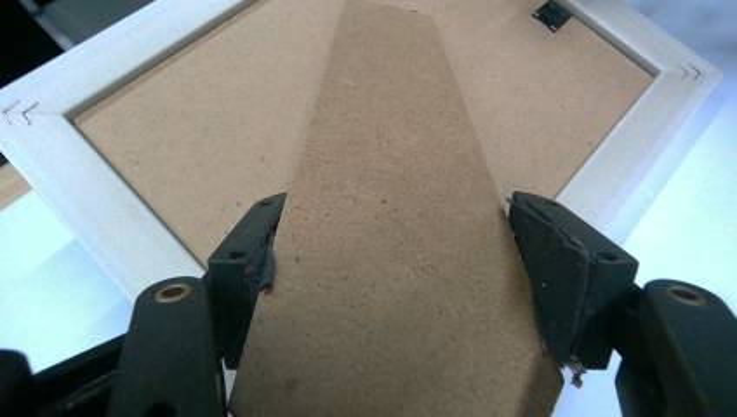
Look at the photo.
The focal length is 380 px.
For point (11,291) and point (258,66), which is farther from the camera?
point (11,291)
How far back from the lens is point (414,301)?
8.0 centimetres
Tell me how far into the scene point (642,386) sits, measured from the camera.
6.2 centimetres
